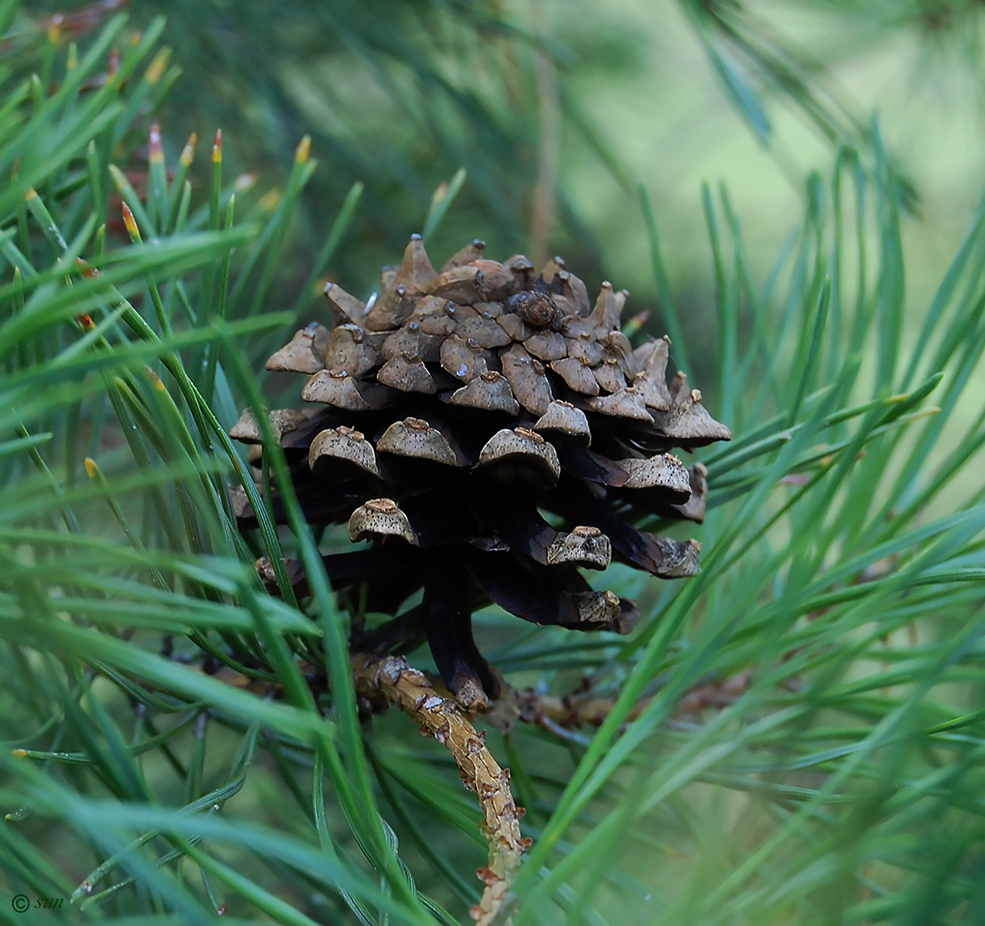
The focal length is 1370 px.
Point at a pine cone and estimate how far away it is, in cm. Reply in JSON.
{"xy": [490, 448], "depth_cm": 12.6}
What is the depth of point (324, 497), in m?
0.137
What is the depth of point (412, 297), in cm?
14.4
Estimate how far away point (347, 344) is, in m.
0.137
